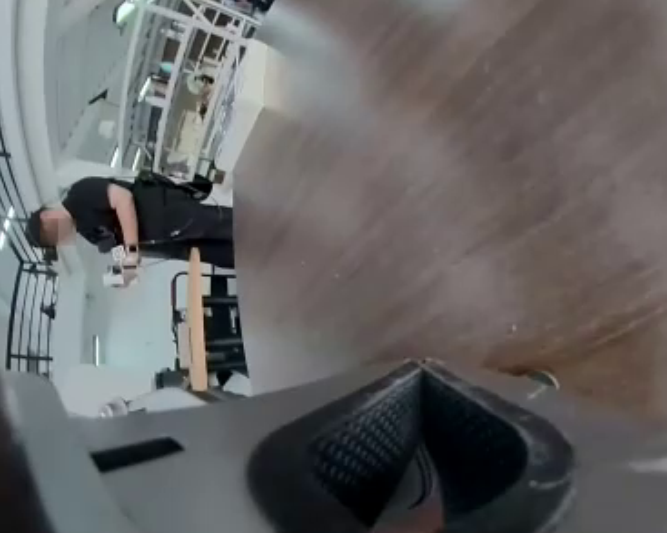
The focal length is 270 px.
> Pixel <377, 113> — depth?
6.8 inches
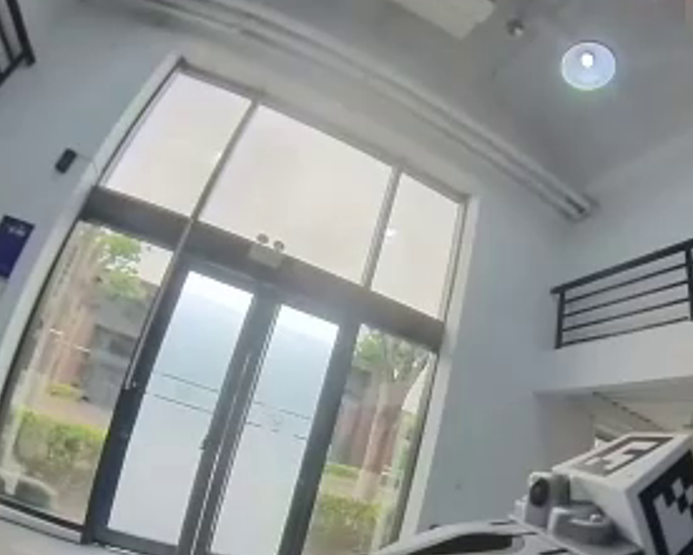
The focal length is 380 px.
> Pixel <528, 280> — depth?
162.1 inches
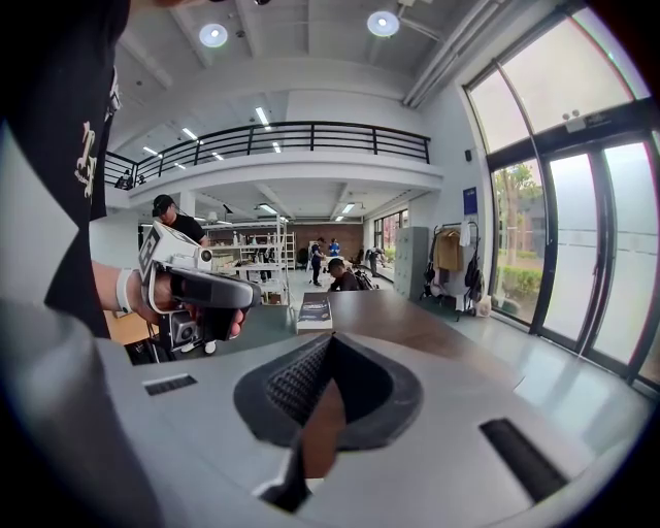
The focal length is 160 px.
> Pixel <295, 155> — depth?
96.4 inches
